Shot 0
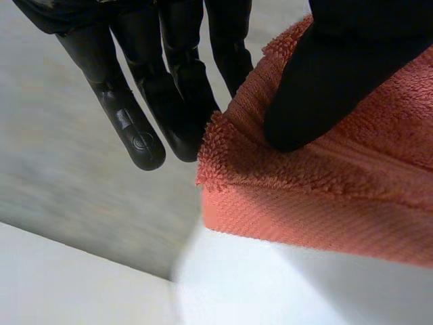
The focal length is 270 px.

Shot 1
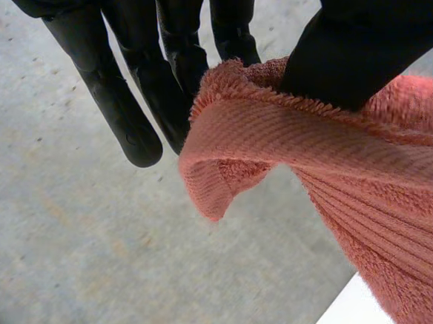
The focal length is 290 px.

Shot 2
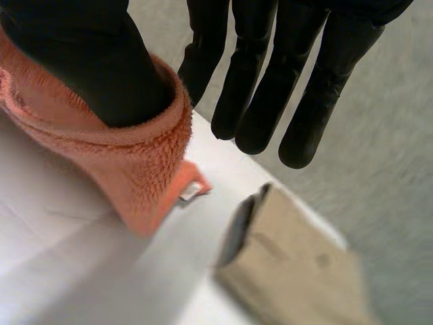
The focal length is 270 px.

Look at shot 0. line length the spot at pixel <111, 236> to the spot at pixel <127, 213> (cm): 6.3
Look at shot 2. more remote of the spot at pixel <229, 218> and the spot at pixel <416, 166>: spot at pixel <416, 166>
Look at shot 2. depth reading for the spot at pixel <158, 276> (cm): 26.9
